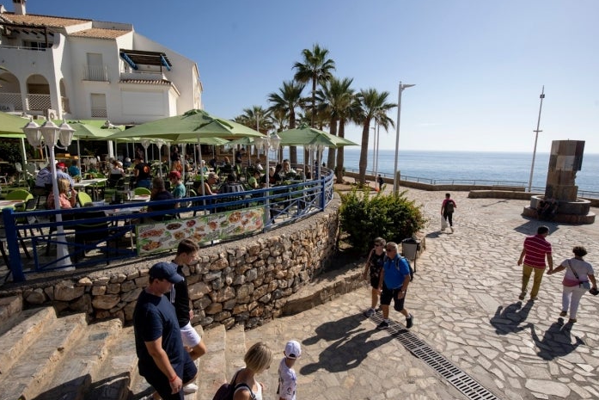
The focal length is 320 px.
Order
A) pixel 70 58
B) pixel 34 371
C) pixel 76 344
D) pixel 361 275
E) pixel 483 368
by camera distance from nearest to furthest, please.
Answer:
pixel 34 371, pixel 76 344, pixel 483 368, pixel 361 275, pixel 70 58

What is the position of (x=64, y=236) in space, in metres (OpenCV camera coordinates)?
(-4.11, 0.64, 5.50)

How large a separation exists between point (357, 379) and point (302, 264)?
3158mm

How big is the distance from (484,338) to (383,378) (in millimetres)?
2413

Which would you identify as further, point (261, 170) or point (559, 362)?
point (261, 170)

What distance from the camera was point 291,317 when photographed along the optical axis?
23.5 ft

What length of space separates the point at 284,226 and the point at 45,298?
4.63m

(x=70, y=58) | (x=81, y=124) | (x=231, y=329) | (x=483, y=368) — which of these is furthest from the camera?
(x=70, y=58)

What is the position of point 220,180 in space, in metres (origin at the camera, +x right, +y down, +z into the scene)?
(-3.55, -0.89, 14.18)

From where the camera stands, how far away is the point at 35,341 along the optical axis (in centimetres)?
385

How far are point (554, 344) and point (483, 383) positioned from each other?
2.03 meters

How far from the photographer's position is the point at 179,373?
2980 mm

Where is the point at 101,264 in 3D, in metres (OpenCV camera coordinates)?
(-3.20, 1.04, 5.09)

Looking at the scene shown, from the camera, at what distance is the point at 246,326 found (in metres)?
6.55

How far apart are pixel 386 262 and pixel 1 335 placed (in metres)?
5.67

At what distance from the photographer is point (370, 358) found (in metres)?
5.57

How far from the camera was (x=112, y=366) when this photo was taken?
3.91 meters

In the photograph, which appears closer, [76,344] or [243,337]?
[76,344]

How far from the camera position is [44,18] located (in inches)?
1113

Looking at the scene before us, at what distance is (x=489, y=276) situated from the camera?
29.3ft

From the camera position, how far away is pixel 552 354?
554 cm

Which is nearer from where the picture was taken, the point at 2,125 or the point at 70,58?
the point at 2,125

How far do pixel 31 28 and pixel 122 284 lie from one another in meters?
30.5
